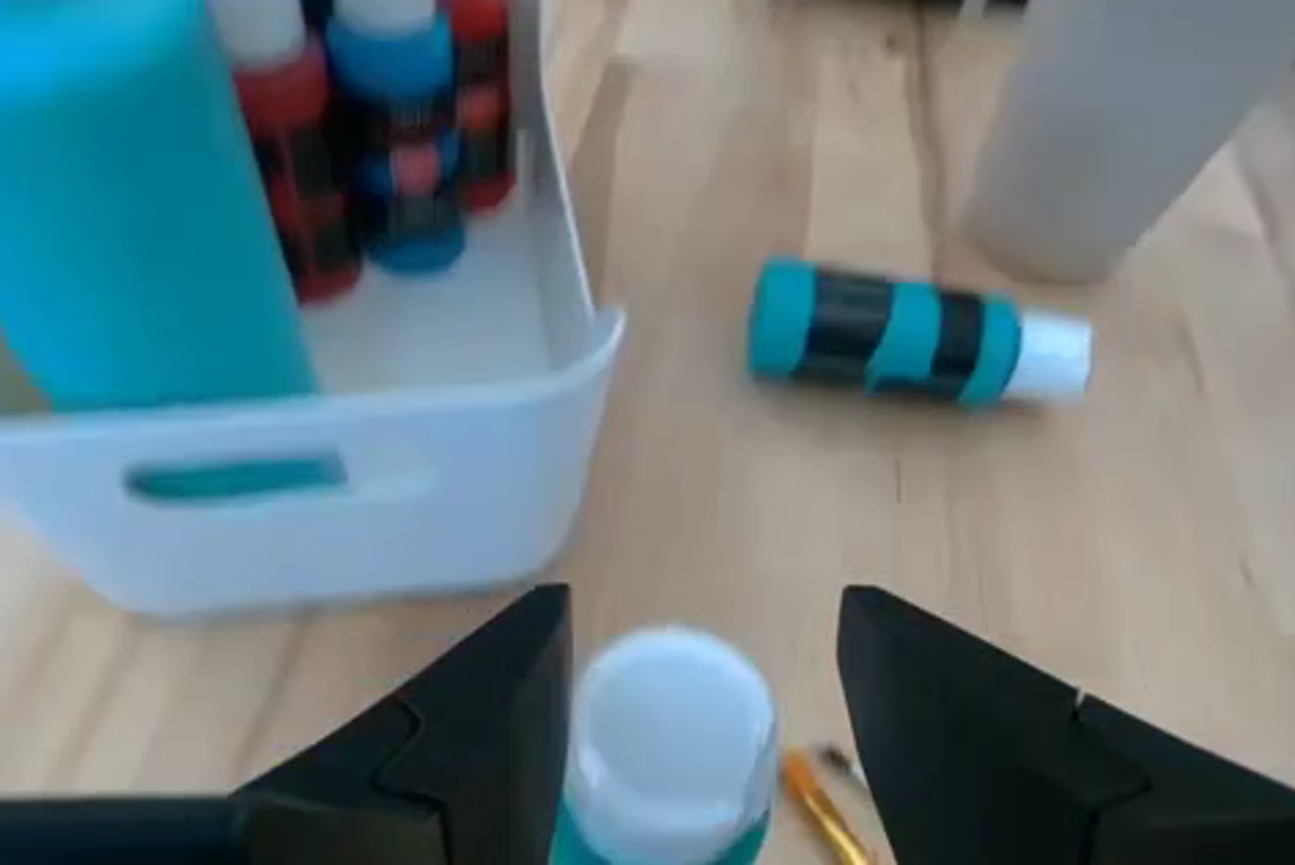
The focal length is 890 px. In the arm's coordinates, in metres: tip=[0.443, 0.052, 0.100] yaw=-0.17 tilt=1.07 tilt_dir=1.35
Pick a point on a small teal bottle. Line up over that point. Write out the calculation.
Small teal bottle: pixel (659, 781)
Spot straight below the gripper: (704, 661)
Offset right in the picture: about -0.006 m
Offset up in the picture: about -0.013 m
Picture right, in the arm's axes = (cos(yaw), sin(yaw)) = (cos(-0.17), sin(-0.17)) = (0.986, -0.169)
Picture up, in the arm's axes = (-sin(yaw), cos(yaw)) = (0.169, 0.986)
Move = offset right * picture right + offset up * picture up = -0.006 * (0.986, -0.169) + (-0.013) * (0.169, 0.986) = (-0.008, -0.012) m
New position = tip + move = (0.443, 0.052) + (-0.008, -0.012) = (0.435, 0.040) m
Length of the move = sqrt((-0.008)^2 + (-0.012)^2) = 0.014 m
Lined up already (within 0.02 m)? 0.014 < 0.02, so yes
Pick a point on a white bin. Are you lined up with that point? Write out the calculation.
White bin: pixel (294, 446)
Spot straight below the gripper: (704, 661)
Offset right in the picture: about -0.069 m
Offset up in the picture: about 0.052 m
Picture right, in the arm's axes = (cos(yaw), sin(yaw)) = (cos(-0.17), sin(-0.17)) = (0.986, -0.169)
Picture up, in the arm's axes = (-sin(yaw), cos(yaw)) = (0.169, 0.986)
Move = offset right * picture right + offset up * picture up = -0.069 * (0.986, -0.169) + 0.052 * (0.169, 0.986) = (-0.059, 0.063) m
New position = tip + move = (0.443, 0.052) + (-0.059, 0.063) = (0.384, 0.115) m
Length of the move = sqrt((-0.059)^2 + 0.063^2) = 0.086 m
Lined up (within 0.02 m)? 0.086 >= 0.02, so no
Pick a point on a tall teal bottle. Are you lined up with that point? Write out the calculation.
Tall teal bottle: pixel (72, 199)
Spot straight below the gripper: (704, 661)
Offset right in the picture: about -0.094 m
Offset up in the picture: about 0.058 m
Picture right, in the arm's axes = (cos(yaw), sin(yaw)) = (cos(-0.17), sin(-0.17)) = (0.986, -0.169)
Picture up, in the arm's axes = (-sin(yaw), cos(yaw)) = (0.169, 0.986)
Move = offset right * picture right + offset up * picture up = -0.094 * (0.986, -0.169) + 0.058 * (0.169, 0.986) = (-0.083, 0.073) m
New position = tip + move = (0.443, 0.052) + (-0.083, 0.073) = (0.360, 0.125) m
Length of the move = sqrt((-0.083)^2 + 0.073^2) = 0.111 m
Lined up (within 0.02 m)? 0.111 >= 0.02, so no
